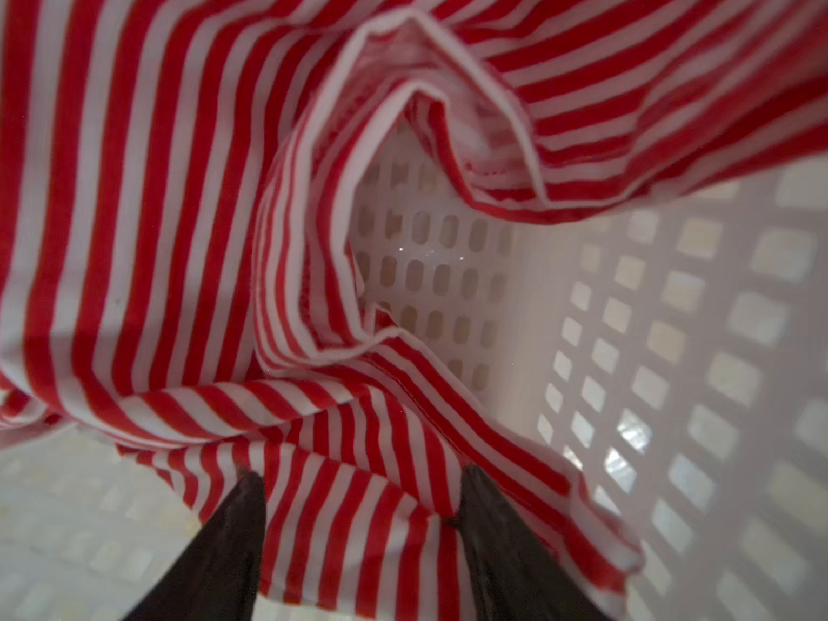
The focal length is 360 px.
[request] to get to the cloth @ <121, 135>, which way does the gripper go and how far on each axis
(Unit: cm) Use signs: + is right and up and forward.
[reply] (-5.7, 7.8, 3.2)
